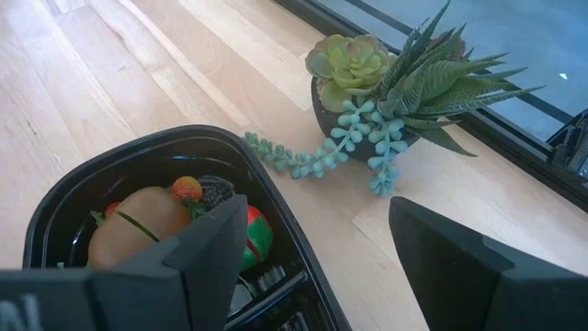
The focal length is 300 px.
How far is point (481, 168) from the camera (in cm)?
25.9
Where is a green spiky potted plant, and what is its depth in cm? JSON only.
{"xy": [397, 95], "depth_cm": 18.8}
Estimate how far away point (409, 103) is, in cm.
18.5
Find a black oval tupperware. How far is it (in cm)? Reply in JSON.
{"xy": [198, 151], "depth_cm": 23.4}
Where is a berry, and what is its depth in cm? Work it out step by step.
Location: (219, 192)
Edges: (203, 202), (229, 186)
Apparent size = sqrt((229 - 203)**2 + (202 - 186)**2) = 31 px
True size ~ 2.3 cm
Distance = focal length * true size / apparent size = 300 * 2.3 / 31 = 22.3 cm
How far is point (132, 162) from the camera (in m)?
0.22
